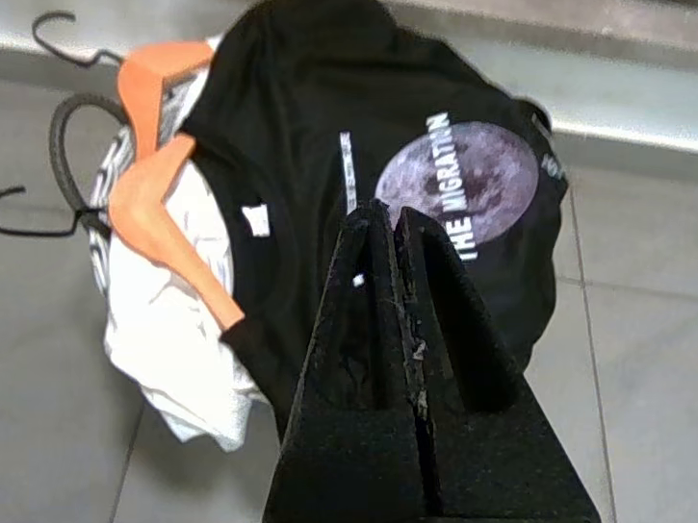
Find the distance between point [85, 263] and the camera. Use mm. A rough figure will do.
roughly 881 millimetres

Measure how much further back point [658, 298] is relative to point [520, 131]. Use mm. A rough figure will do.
roughly 430 millimetres

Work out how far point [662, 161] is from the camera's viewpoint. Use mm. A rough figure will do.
roughly 1056 millimetres

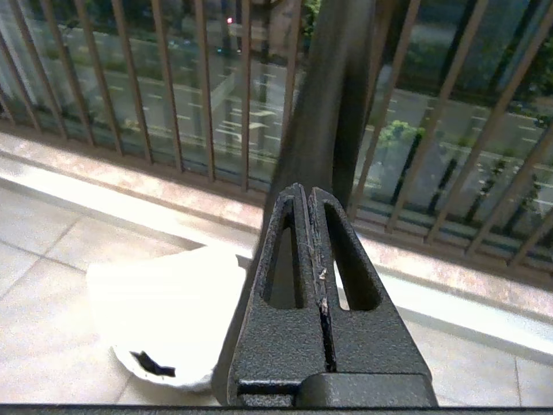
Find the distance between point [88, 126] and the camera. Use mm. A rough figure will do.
roughly 1390 millimetres

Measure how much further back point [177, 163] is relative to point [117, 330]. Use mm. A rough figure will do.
roughly 436 millimetres

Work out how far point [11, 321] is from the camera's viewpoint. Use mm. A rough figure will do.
roughly 1299 millimetres

